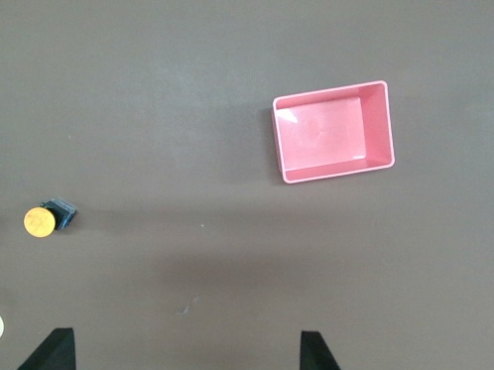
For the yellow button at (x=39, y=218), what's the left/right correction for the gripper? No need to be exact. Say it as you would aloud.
left: twenty-one centimetres
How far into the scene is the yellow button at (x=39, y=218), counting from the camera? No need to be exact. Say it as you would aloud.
forty-nine centimetres
